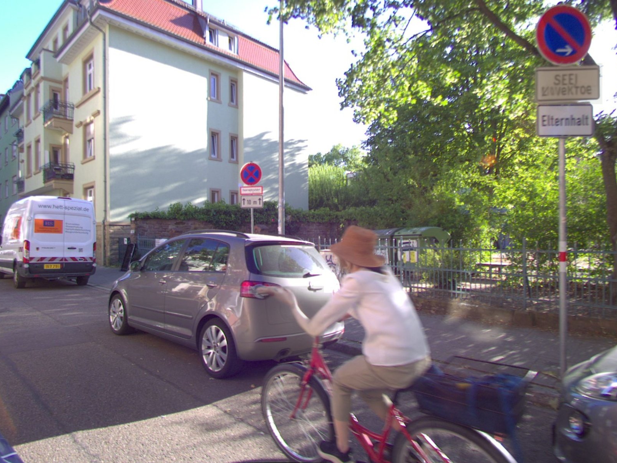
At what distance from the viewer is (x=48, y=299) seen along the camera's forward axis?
8843mm

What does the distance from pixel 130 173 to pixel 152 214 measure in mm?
3826

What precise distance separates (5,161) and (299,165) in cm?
2905

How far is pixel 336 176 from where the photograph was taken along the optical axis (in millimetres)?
29978

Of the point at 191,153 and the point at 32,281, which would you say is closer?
the point at 32,281

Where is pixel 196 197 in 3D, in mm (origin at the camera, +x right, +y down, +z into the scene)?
(-6237, -1834, 20867)

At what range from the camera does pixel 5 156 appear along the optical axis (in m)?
34.3

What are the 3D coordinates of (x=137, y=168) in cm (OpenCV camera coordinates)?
(-841, -303, 1839)

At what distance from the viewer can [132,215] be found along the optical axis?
15413 mm

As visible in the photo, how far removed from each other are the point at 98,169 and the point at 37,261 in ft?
29.4

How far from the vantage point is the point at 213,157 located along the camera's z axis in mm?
21853

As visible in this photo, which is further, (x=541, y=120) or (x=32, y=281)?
(x=32, y=281)

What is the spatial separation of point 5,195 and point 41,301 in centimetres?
3450

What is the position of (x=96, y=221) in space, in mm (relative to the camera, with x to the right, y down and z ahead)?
(-6789, -315, 11841)

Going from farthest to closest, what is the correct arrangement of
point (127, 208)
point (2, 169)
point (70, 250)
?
point (2, 169) > point (127, 208) > point (70, 250)

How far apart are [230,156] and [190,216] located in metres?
6.83

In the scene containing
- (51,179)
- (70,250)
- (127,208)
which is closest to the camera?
(70,250)

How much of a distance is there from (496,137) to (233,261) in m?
16.5

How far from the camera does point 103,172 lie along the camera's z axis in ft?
57.3

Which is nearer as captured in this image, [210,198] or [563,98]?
[563,98]

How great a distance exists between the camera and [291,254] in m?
4.40

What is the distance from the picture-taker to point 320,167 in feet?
102

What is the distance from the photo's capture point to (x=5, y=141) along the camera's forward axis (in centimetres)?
3426
